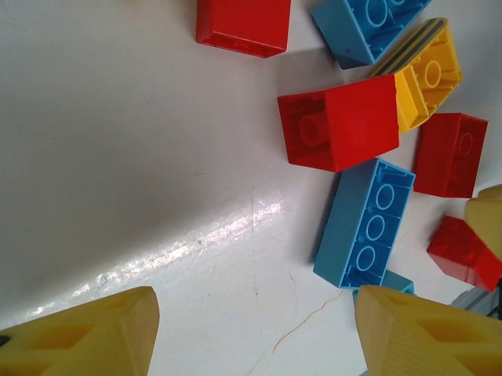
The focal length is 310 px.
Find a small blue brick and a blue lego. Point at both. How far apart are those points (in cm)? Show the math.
Small blue brick: at (394, 281), depth ≈ 18.6 cm
Blue lego: at (372, 196), depth ≈ 14.9 cm
Difference across the image ≈ 6.0 cm
Depth difference = 18.6 - 14.9 = 3.7 cm
Straight-line distance = √(difference across the image² + depth difference²) = √(6.0² + 3.7²) = 7.0 cm
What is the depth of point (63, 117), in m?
0.100
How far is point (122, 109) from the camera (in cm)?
10.8
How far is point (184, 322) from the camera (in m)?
0.135
